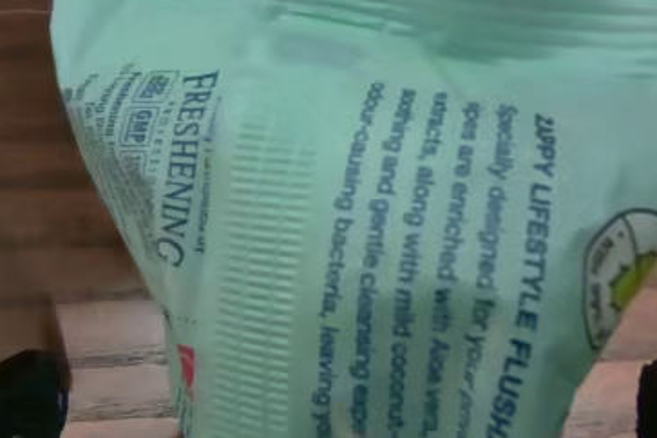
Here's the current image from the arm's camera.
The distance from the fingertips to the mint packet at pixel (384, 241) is 4.7 centimeters.
